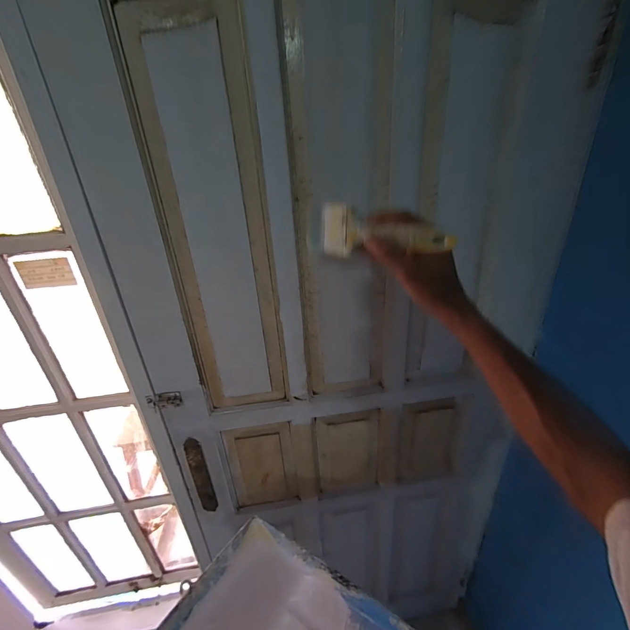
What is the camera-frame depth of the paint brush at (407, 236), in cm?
36.4
